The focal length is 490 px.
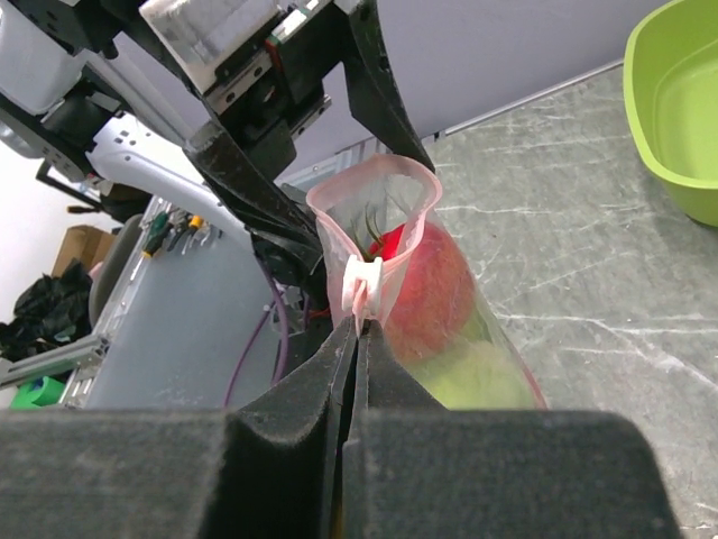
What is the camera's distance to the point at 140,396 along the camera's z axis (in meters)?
0.687

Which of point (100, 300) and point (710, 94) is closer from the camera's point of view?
point (710, 94)

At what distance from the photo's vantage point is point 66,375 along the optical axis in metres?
0.854

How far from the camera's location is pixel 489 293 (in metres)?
0.483

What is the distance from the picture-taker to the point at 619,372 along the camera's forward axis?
0.374 metres

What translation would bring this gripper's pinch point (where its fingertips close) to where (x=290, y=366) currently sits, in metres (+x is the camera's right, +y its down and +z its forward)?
(-0.079, 0.094, 0.415)

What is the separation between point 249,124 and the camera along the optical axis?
0.923 ft

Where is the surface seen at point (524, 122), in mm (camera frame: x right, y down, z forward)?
(213, -188, 613)

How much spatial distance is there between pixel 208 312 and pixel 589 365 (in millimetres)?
528

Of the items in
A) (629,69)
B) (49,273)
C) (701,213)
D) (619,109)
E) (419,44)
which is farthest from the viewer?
(49,273)

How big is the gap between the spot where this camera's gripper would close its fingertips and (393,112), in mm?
186

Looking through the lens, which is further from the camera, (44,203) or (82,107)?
(44,203)

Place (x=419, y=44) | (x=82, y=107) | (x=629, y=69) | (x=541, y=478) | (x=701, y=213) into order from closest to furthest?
(x=541, y=478) < (x=701, y=213) < (x=629, y=69) < (x=82, y=107) < (x=419, y=44)

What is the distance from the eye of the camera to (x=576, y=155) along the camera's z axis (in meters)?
0.534

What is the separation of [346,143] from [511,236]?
37.4 centimetres

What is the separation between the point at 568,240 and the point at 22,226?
115.73 inches

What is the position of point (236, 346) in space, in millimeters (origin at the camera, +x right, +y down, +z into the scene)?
(-159, 100, 640)

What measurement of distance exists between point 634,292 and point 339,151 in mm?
526

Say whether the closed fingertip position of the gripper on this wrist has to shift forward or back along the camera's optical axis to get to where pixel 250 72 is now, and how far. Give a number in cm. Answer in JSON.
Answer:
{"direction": "forward", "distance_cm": 10.1}

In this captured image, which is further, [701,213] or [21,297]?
[21,297]

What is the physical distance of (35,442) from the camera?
0.033 metres

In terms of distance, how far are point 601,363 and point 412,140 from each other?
24.0 cm

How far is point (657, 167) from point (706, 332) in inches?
5.21

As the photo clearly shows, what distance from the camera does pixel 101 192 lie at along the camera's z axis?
1587mm

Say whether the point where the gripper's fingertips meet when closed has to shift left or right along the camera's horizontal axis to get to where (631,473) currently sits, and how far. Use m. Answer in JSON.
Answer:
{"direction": "right", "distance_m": 0.017}

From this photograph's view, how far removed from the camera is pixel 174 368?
0.683m

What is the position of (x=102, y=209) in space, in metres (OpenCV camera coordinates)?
(-0.870, -0.204, 1.683)
